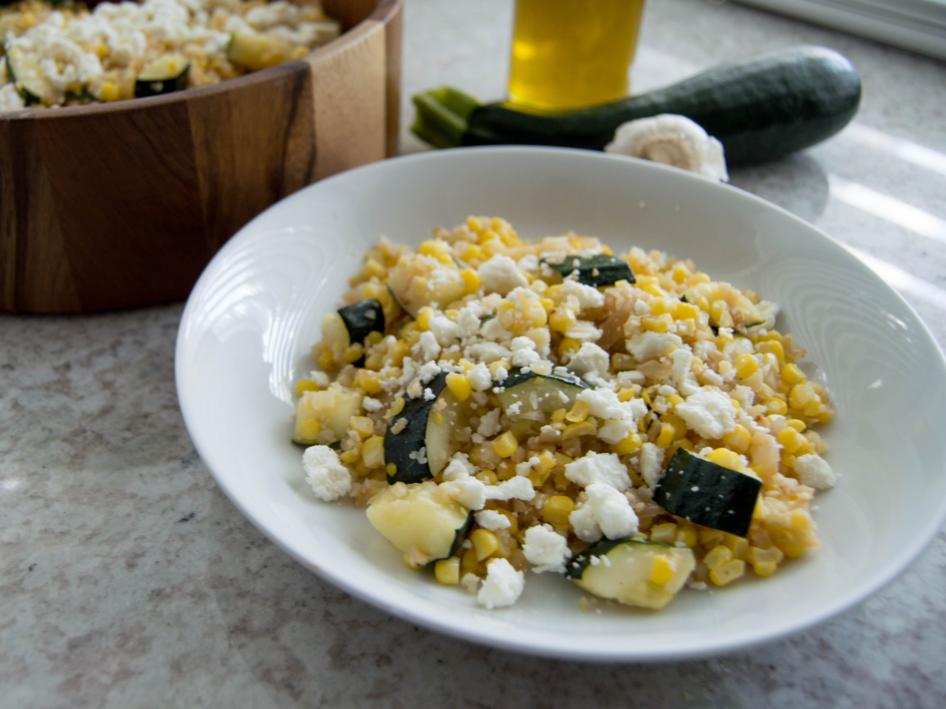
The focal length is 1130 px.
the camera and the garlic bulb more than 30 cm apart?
yes
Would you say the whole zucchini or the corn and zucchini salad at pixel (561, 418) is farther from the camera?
the whole zucchini
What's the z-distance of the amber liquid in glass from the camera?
50.9 cm
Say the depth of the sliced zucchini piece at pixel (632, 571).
30.9 cm
